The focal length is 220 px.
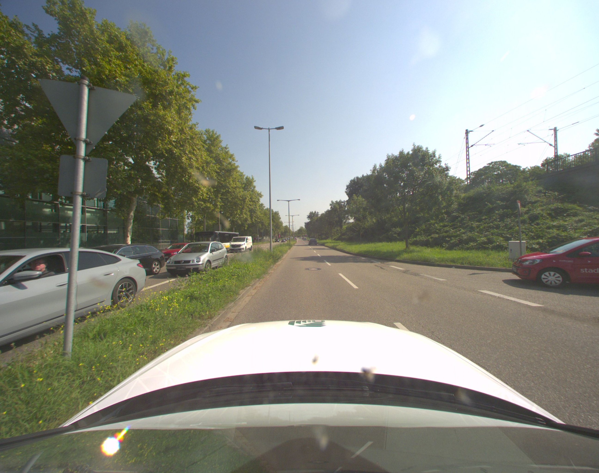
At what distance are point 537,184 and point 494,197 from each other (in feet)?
15.6

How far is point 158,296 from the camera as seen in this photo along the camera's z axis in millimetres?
5093

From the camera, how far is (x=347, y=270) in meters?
10.7

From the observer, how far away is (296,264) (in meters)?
13.3

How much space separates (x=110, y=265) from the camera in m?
4.93

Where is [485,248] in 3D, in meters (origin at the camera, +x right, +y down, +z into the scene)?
(11.34, 0.80, 13.99)

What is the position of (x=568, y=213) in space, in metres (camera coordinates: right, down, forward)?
(17.28, -1.37, 14.63)

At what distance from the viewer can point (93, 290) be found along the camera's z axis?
4363 mm

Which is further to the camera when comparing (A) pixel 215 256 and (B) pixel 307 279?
(A) pixel 215 256

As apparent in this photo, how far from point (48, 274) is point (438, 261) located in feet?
46.5

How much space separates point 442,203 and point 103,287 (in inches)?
815

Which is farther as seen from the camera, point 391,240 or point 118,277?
point 391,240

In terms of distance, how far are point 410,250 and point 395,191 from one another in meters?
4.89

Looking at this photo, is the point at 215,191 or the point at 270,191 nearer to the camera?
the point at 270,191

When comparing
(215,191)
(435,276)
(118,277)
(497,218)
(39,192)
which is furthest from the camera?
(215,191)

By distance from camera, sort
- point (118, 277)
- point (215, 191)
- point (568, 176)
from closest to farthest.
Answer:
point (118, 277) → point (568, 176) → point (215, 191)

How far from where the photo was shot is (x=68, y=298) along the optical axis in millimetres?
3874

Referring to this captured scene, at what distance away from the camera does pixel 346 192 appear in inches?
2039

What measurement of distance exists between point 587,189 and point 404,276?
66.7ft

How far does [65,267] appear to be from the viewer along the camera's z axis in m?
4.16

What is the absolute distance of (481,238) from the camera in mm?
15124

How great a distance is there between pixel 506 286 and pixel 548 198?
56.4 feet

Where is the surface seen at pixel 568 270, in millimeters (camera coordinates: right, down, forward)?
(7448, 985, 6300)
